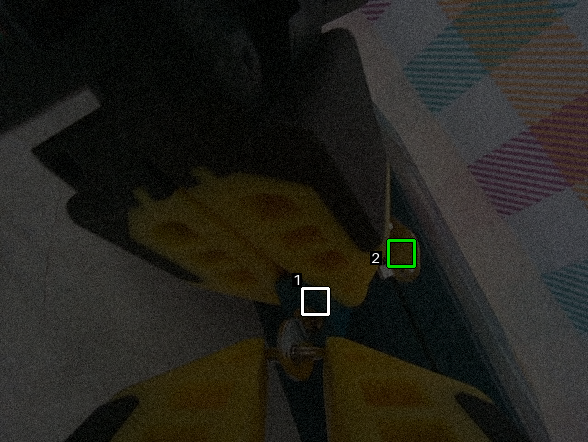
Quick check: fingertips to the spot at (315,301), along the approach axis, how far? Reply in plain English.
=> The spot at (315,301): 0.7 centimeters.
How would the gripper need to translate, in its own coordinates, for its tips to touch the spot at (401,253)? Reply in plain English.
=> The move is 3.5 centimeters right, 1.1 centimeters up and 3.5 centimeters forward.
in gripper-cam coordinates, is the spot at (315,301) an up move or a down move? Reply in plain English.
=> The answer is up.
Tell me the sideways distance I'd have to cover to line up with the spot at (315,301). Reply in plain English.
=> Roughly 0.5 centimeters right for the spot at (315,301).
